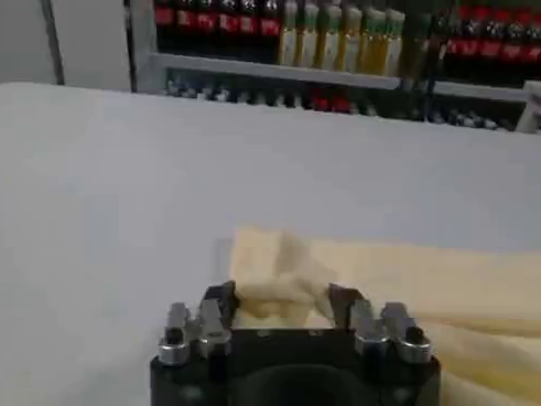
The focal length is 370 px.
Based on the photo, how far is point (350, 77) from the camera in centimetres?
128.3

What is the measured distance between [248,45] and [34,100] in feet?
2.982

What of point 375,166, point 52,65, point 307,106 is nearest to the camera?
point 375,166

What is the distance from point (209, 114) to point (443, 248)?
37.3 cm

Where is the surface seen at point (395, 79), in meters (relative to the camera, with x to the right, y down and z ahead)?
(0.437, -0.432, 1.292)

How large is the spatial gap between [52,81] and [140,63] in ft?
3.340

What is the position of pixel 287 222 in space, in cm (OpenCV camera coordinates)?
(1.4, 1.7, 31.2)

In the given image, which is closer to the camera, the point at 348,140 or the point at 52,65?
the point at 348,140

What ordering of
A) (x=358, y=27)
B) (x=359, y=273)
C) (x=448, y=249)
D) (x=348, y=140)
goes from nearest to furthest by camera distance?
(x=359, y=273) → (x=448, y=249) → (x=348, y=140) → (x=358, y=27)

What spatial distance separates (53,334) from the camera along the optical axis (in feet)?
0.626

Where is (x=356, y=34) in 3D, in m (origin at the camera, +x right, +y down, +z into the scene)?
(0.292, -0.571, 1.246)

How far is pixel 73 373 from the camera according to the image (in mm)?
174

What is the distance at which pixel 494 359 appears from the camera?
0.648ft

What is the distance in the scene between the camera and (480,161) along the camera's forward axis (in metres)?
0.486

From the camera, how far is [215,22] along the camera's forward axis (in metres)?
1.223

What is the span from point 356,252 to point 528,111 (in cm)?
119.2

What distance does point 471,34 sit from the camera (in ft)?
4.105

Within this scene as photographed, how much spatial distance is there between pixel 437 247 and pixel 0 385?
304 mm

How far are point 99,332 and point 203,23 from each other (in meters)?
1.237

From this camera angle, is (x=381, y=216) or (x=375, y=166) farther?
(x=375, y=166)

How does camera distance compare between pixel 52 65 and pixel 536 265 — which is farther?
pixel 52 65

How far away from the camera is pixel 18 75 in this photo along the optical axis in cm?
190.5

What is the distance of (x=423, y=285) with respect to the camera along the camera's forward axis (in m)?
0.258
